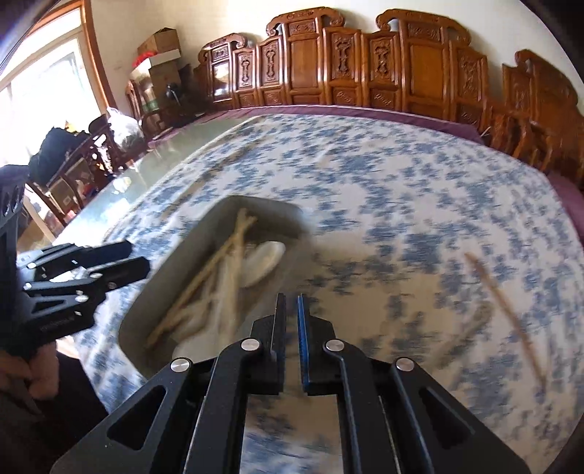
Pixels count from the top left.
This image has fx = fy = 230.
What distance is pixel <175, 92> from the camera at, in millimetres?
1279 mm.
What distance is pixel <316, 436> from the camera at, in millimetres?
124 mm.
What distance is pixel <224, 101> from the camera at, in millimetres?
1409 mm.
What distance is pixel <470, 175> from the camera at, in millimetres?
307 mm.
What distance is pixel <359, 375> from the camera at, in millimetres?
57 mm.
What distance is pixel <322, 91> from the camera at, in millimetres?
1063 mm.
